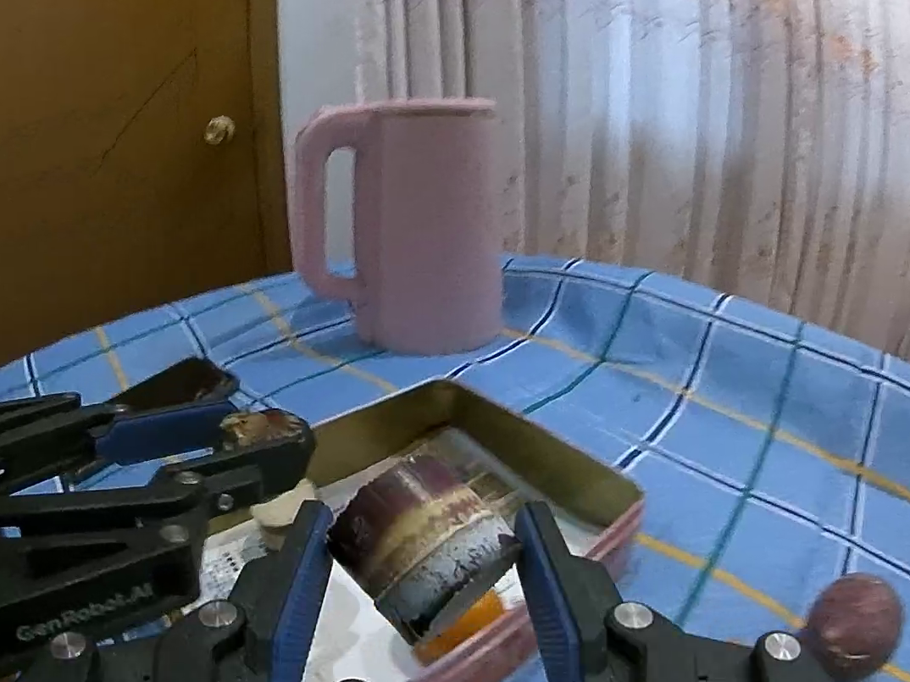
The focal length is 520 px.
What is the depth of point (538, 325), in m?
0.476
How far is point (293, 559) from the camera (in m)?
0.094
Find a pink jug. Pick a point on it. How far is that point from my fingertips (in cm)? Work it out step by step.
Where the fingertips would meet: at (424, 523), depth ≈ 12.9 cm
Pink jug: at (425, 291), depth ≈ 42.8 cm
Ahead = object depth - fingertip depth = 42.8 - 12.9 = 29.9 cm
Right of the fingertips ≈ 0.4 cm
Down from the fingertips ≈ -11.0 cm
Distance = sqrt(ahead^2 + right^2 + down^2) = sqrt(29.9^2 + 0.4^2 + (-11.0)^2) = 31.9 cm
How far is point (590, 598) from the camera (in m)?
0.081
